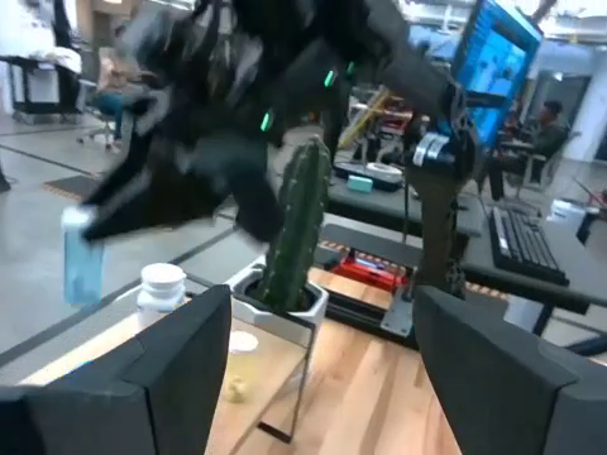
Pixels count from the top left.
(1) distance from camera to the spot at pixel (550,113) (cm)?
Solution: 451.1 cm
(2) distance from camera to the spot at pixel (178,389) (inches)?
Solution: 2.7 in
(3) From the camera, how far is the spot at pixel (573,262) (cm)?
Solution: 103.5 cm
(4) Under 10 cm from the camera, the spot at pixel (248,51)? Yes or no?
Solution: no
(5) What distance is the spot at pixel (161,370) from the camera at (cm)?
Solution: 6.1 cm
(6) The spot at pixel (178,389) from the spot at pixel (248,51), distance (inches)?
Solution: 9.6 in
